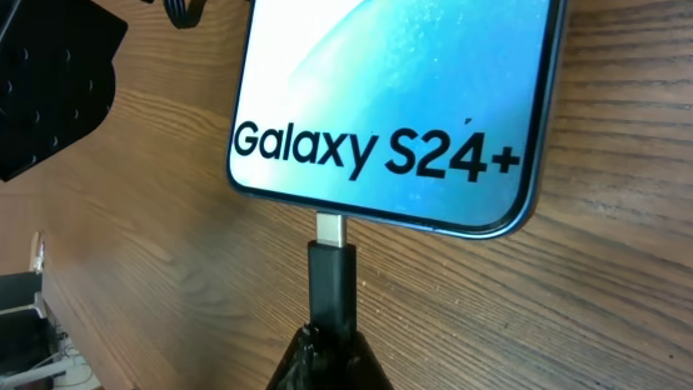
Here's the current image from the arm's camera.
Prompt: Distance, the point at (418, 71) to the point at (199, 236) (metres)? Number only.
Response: 0.359

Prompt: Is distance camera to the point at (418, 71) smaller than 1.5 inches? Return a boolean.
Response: False

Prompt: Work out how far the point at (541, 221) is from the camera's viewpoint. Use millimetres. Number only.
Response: 199

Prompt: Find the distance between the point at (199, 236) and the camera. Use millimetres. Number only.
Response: 396

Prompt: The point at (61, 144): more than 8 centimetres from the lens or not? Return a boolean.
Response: True

